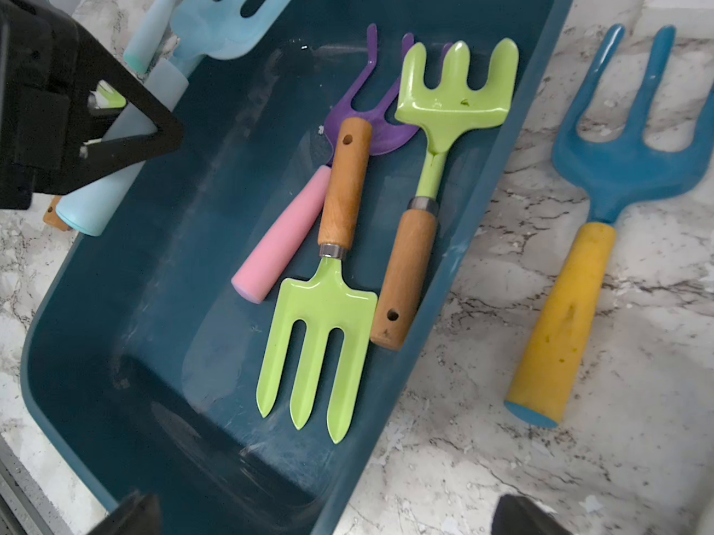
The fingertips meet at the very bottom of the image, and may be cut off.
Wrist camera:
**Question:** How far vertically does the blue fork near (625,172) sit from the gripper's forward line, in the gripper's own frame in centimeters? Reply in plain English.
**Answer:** In the gripper's frame, the blue fork's up/down displacement from the approach line is 6.3 cm up.

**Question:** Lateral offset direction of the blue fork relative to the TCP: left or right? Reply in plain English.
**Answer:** To bring the tool in line with the blue fork, nudge it right.

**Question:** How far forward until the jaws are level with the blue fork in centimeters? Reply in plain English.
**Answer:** Along the gripper's pointing direction, the blue fork lies ahead of the fingertips by 14.6 cm.

